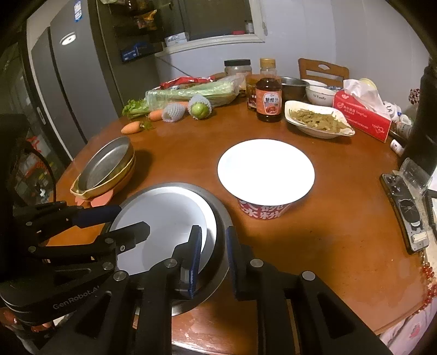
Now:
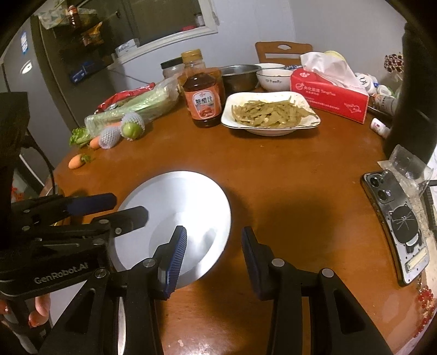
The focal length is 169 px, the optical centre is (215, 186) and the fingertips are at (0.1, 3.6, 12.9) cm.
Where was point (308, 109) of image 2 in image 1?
[346, 123]
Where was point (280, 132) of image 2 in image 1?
[326, 135]
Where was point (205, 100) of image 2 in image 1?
[273, 100]
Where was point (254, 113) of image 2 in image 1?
[306, 118]
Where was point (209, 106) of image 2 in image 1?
[274, 105]
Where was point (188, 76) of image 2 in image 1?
[261, 77]
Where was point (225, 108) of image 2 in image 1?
[285, 110]
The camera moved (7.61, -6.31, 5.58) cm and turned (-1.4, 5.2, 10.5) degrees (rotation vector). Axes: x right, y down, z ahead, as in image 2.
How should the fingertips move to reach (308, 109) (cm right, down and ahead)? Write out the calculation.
Match in image 1: (346, 123)
Lens distortion: too large to triangulate
Estimated depth ≈ 24.7 cm
Right of the camera ≈ 16.8 cm
Down from the camera ≈ -13.9 cm
Offset = (right, down, depth) − fingertips = (16.8, -13.9, 24.7) − (0.1, 3.6, 12.9) = (16.7, -17.5, 11.8) cm
Between the fingers? no
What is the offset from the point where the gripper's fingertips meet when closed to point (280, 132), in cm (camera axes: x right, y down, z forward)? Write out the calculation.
Match in image 1: (326, 135)
Lens distortion: too large to triangulate
Estimated depth ≈ 23.2 cm
Right of the camera ≈ 9.8 cm
Down from the camera ≈ -8.2 cm
Offset = (right, down, depth) − fingertips = (9.8, -8.2, 23.2) − (0.1, 3.6, 12.9) = (9.7, -11.8, 10.3) cm
Between the fingers? no
